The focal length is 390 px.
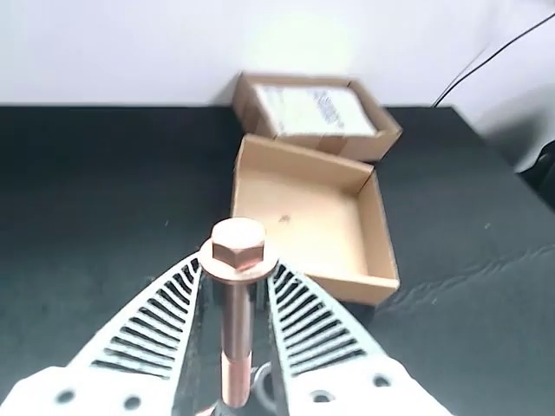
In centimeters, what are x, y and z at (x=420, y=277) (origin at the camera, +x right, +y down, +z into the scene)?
(17.7, 9.3, 46.5)

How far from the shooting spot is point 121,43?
422mm

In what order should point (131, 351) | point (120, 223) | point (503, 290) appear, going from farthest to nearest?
1. point (503, 290)
2. point (120, 223)
3. point (131, 351)

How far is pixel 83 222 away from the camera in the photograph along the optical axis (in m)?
0.340

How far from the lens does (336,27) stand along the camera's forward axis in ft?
1.721

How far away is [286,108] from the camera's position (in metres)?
0.510

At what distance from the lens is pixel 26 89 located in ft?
1.365

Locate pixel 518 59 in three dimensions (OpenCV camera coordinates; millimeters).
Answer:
(471, -264, 745)

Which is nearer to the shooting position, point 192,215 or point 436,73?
point 192,215

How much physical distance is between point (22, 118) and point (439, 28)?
570 mm

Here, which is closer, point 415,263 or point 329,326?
point 329,326

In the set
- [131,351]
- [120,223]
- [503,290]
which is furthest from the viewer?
[503,290]

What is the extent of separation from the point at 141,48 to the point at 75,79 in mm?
79

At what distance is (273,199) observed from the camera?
449mm

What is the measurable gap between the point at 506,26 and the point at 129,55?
0.600 metres

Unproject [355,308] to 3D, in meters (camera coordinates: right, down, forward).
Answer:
(0.087, 0.111, 0.399)

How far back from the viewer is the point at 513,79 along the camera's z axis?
0.787m

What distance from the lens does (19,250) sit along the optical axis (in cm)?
30.4

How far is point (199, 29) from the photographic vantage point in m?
0.447

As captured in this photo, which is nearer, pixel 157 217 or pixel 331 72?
pixel 157 217

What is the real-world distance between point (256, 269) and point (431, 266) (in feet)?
1.410

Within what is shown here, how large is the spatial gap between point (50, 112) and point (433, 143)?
0.601 metres

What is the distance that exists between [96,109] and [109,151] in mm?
67
